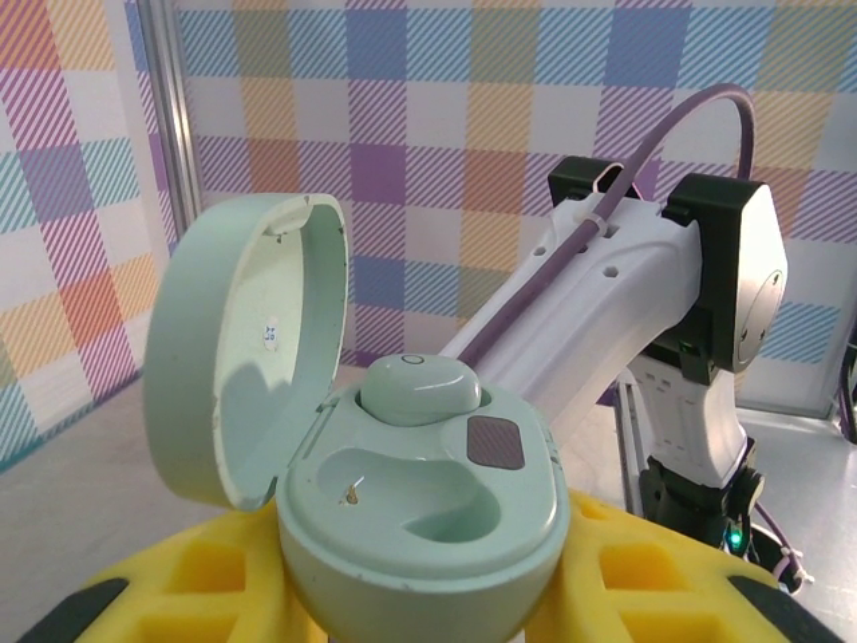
[request] Work out how long the seated bud is. Report lengths in millimetres. No need to be exact.
[reply] 21 mm
[request] What's the camera's distance to the charging case? Report lengths in millimetres. No need to be exact.
[reply] 68 mm
[request] What's the depth of the seated bud in this frame? Report lengths in millimetres. No need to be exact.
[reply] 85 mm
